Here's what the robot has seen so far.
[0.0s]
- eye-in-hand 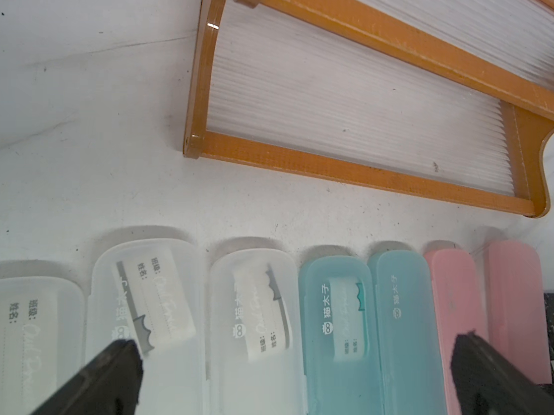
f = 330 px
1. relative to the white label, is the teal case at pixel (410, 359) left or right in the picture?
right
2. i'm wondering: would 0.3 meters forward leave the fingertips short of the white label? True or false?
False.
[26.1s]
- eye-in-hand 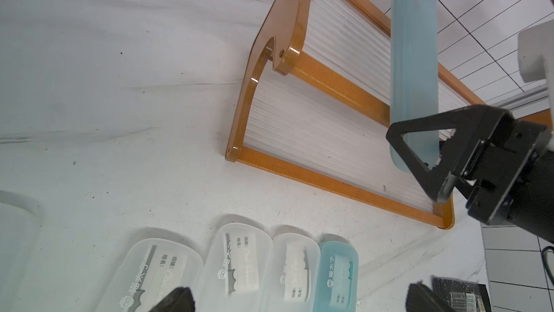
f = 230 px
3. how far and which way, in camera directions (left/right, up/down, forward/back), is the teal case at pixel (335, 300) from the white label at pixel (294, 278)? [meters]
right by 0.060; down by 0.039; forward by 0.018
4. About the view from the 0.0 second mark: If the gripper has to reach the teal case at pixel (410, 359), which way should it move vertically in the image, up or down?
down
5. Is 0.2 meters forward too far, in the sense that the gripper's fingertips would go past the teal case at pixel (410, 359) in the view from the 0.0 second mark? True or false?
True.
